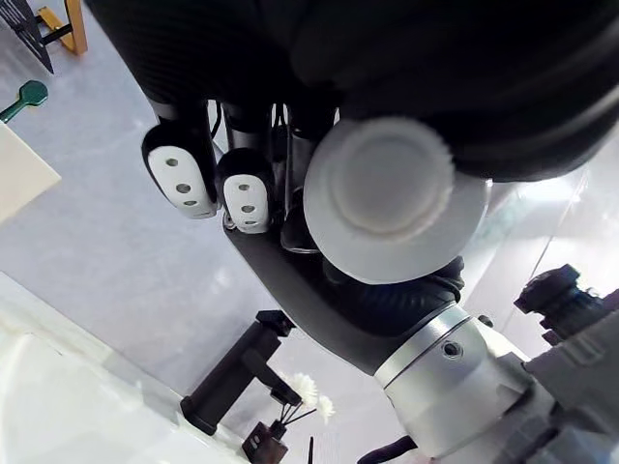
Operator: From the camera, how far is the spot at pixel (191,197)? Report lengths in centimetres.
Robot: About 10.6 centimetres from the camera.
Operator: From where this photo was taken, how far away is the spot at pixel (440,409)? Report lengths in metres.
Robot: That's 0.094 metres.
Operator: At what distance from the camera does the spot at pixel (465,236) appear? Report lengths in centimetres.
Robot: It's roughly 6.9 centimetres from the lens.
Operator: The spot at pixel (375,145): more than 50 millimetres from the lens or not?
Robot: yes
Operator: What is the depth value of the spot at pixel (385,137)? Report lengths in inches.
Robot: 2.5 inches or so.
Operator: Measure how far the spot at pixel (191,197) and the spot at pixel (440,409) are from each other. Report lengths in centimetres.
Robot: Around 11.0 centimetres.
